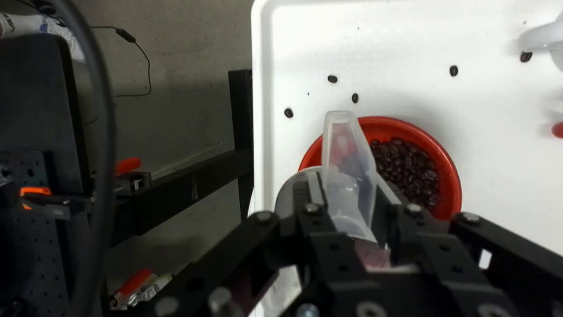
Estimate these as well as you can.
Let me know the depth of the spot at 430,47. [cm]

34.5

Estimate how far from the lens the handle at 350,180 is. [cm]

15.9

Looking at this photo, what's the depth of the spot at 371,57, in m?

0.363

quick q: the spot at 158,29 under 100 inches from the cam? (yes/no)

Yes

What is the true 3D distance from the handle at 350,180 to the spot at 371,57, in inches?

9.8

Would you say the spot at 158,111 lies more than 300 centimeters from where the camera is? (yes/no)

No

